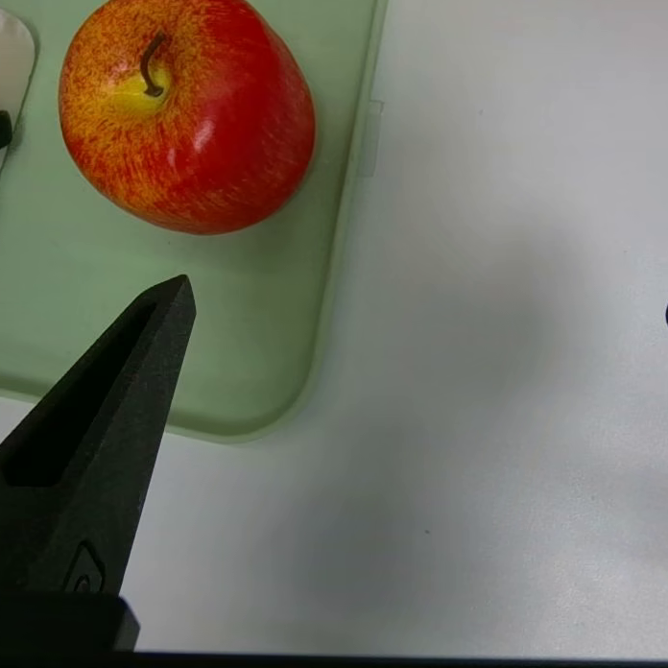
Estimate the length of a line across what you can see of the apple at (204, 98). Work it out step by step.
Physical span ≈ 7.5 cm
Edges: (84, 175), (286, 46)
Apparent span = √((286 - 84)² + (175 - 46)²) = 240 px
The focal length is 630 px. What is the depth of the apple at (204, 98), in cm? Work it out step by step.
Depth = focal length × physical span / apparent span = 630 × 7.5 / 240 = 19.7 cm
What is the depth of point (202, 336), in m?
0.25
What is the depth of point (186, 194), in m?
0.19
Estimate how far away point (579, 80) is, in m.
0.23
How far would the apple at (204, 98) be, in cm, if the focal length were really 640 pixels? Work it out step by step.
Depth = focal length × physical span / apparent span = 640 × 7.5 / 240 = 20.0 cm
